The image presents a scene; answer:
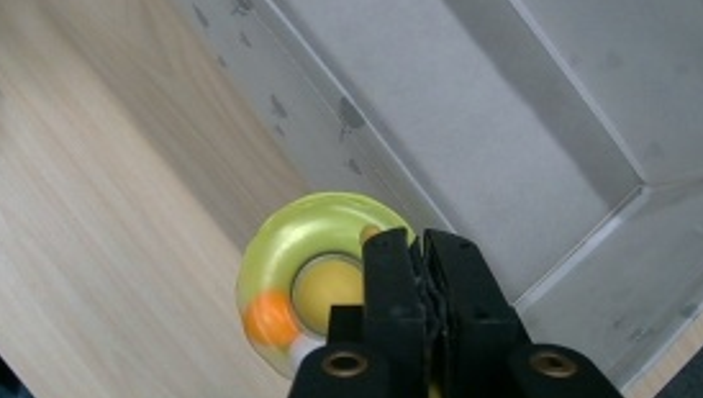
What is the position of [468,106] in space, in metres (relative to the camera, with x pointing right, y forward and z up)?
(0.108, 0.521, 0.085)

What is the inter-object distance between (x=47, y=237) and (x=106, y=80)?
0.136 m

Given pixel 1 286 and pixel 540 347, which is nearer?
pixel 540 347

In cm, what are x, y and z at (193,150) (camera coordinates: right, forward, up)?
(-13.2, 47.5, 4.0)

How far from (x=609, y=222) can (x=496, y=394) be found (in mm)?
502

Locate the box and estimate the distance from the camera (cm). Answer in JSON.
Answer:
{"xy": [645, 88], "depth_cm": 48.6}

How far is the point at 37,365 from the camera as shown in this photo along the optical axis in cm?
42.5

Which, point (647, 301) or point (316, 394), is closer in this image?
point (316, 394)

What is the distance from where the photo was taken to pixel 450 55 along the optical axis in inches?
20.72

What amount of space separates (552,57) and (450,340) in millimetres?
520

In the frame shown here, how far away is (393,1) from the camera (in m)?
0.525

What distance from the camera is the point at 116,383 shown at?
1.419ft

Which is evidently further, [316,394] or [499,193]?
[499,193]

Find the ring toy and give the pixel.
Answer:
(319, 281)

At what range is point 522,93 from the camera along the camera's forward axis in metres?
0.533

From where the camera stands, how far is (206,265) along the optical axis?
46.0cm

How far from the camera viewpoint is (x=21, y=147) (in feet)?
1.485

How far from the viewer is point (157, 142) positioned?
471 millimetres

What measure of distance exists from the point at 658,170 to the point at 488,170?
163 mm
